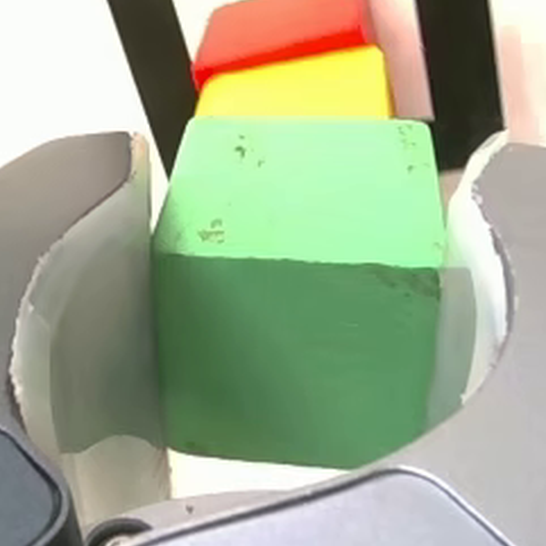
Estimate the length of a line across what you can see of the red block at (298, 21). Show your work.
Actual size ≈ 4.0 cm
Opposite edges: (200, 46), (368, 4)
Apparent size = √((368 - 200)² + (46 - 4)²) = 173 px
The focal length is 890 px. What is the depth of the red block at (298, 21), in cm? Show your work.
Depth = focal length × actual size / apparent size = 890 × 4.0 / 173 = 20.6 cm
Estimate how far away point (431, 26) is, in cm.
23.0
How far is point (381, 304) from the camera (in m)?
0.11
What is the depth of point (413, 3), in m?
0.23
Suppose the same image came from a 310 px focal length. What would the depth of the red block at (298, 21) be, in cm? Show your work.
Depth = focal length × actual size / apparent size = 310 × 4.0 / 173 = 7.2 cm
